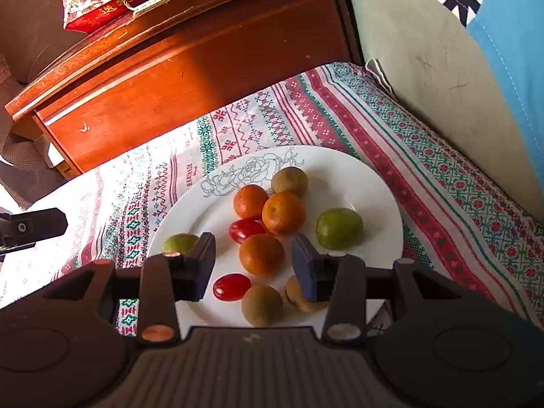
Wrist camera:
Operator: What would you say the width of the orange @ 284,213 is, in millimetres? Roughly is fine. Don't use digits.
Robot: thirty-two millimetres
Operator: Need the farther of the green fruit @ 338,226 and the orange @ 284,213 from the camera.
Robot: the orange
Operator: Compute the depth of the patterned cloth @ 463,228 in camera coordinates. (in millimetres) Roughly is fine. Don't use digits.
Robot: one hundred seventy-two millimetres
